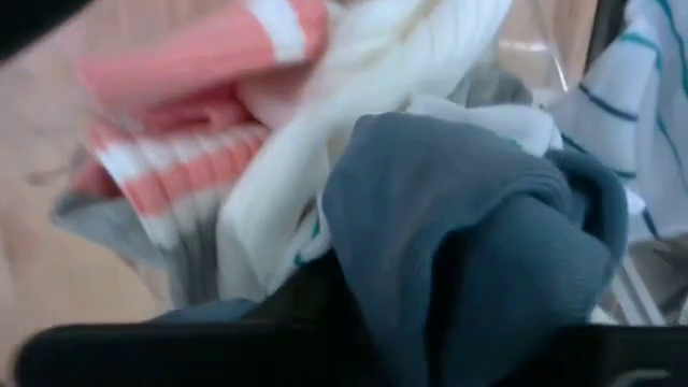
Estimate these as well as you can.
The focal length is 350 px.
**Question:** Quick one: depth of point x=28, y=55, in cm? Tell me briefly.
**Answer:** Along the camera's viewing axis, point x=28, y=55 is 13 cm out.

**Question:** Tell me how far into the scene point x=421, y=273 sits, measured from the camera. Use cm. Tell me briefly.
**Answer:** The distance from the camera to point x=421, y=273 is 6 cm.

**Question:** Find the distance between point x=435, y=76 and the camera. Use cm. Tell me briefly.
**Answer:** Point x=435, y=76 lies at roughly 11 cm from the camera.

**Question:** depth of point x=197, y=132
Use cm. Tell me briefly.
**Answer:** Point x=197, y=132 appears at a camera distance of 10 cm.

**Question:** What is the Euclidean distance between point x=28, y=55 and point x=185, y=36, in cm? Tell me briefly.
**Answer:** The distance of point x=28, y=55 from point x=185, y=36 is about 9 cm.

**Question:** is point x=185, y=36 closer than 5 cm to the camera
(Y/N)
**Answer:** N

